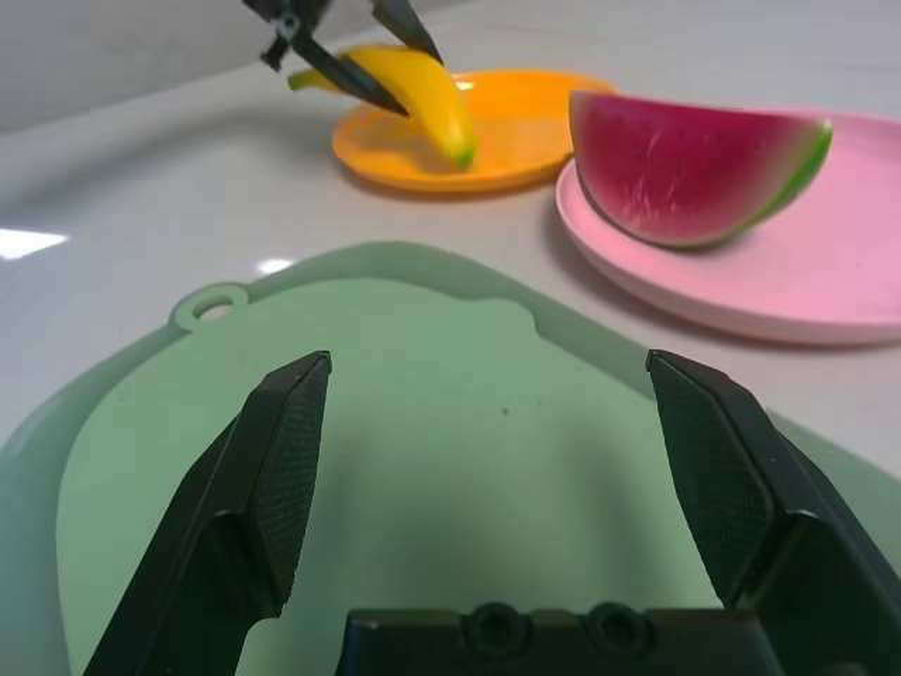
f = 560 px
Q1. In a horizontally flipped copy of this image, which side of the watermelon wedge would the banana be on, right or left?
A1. right

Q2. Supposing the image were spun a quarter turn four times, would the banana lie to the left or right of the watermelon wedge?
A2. left

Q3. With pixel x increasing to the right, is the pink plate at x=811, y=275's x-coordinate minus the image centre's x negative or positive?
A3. positive

